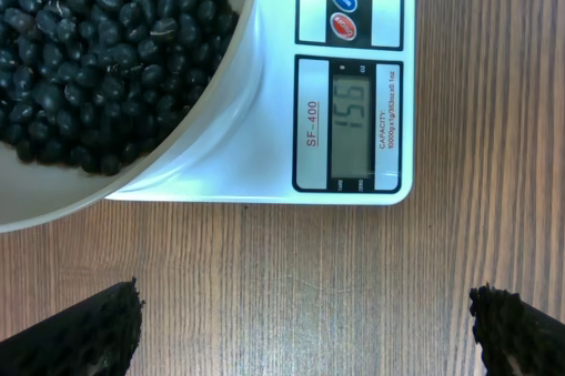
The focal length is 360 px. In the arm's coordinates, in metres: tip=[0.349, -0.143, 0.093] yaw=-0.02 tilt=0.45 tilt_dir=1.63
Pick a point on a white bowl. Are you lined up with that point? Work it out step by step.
White bowl: pixel (18, 194)
Spot straight below the gripper: (321, 237)
Offset right in the image ≈ -0.107 m
Offset up in the image ≈ 0.026 m
Image right, in the arm's axes = (cos(yaw), sin(yaw)) = (cos(-0.02), sin(-0.02)) = (1.000, -0.020)
Image up, in the arm's axes = (-sin(yaw), cos(yaw)) = (0.020, 1.000)
Move = offset right × image right + offset up × image up = -0.107 × (1.000, -0.020) + 0.026 × (0.020, 1.000) = (-0.106, 0.028) m
New position = tip + move = (0.349, -0.143) + (-0.106, 0.028) = (0.243, -0.115) m
Length of the move = √((-0.106)² + 0.028²) = 0.110 m
Lined up (within 0.02 m)? 0.110 ≥ 0.02, so no
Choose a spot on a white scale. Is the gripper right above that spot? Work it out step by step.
White scale: pixel (316, 149)
Spot straight below the gripper: (321, 237)
Offset right in the image ≈ -0.002 m
Offset up in the image ≈ 0.047 m
Image right, in the arm's axes = (cos(yaw), sin(yaw)) = (cos(-0.02), sin(-0.02)) = (1.000, -0.020)
Image up, in the arm's axes = (-sin(yaw), cos(yaw)) = (0.020, 1.000)
Move = offset right × image right + offset up × image up = -0.002 × (1.000, -0.020) + 0.047 × (0.020, 1.000) = (-0.001, 0.047) m
New position = tip + move = (0.349, -0.143) + (-0.001, 0.047) = (0.348, -0.096) m
Length of the move = √((-0.001)² + 0.047²) = 0.047 m
Lined up (within 0.02 m)? 0.047 ≥ 0.02, so no
